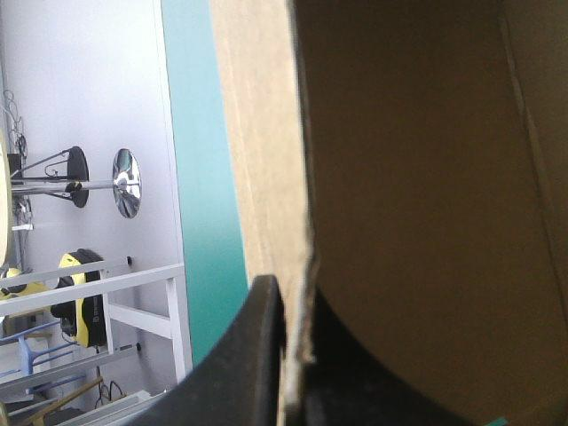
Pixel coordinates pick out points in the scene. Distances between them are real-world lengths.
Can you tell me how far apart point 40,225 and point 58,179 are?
0.890 metres

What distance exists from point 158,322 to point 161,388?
1.483 feet

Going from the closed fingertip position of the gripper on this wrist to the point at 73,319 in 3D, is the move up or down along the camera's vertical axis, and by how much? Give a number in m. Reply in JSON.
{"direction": "down", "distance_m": 0.888}

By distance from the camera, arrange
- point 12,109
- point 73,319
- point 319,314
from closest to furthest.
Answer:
point 319,314 → point 73,319 → point 12,109

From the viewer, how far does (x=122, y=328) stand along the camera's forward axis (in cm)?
278.7

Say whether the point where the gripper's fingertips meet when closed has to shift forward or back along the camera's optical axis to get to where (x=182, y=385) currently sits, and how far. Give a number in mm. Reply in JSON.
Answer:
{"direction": "back", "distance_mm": 51}

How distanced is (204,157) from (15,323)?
4129 mm

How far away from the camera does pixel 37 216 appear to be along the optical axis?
14.581ft

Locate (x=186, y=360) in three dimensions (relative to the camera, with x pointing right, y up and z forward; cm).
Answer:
(-43.7, -79.3, 206.2)

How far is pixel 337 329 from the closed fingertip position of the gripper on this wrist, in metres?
0.035

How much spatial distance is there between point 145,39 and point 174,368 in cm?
188.3

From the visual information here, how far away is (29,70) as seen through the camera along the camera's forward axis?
4322mm

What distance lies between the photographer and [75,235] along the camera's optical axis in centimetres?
370.2

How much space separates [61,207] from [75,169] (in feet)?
1.736

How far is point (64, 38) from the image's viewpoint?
3596 mm

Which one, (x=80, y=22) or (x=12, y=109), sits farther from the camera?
(x=12, y=109)

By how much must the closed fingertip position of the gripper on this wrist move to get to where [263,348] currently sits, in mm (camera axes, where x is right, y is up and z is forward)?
(-5, 3, -40)

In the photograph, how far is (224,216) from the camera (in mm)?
524

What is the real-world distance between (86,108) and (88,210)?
2.598ft

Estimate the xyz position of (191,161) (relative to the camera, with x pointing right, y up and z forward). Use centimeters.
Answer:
(-12.0, 3.9, 59.0)

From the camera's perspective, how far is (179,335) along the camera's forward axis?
81.29 inches

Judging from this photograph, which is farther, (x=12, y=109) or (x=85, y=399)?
(x=12, y=109)

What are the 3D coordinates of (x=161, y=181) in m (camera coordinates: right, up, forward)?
(-0.700, 0.057, 2.596)

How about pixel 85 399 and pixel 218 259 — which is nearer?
pixel 218 259

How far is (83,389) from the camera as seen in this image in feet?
10.559

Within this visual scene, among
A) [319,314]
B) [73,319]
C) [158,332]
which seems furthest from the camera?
[73,319]

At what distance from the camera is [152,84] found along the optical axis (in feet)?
8.585
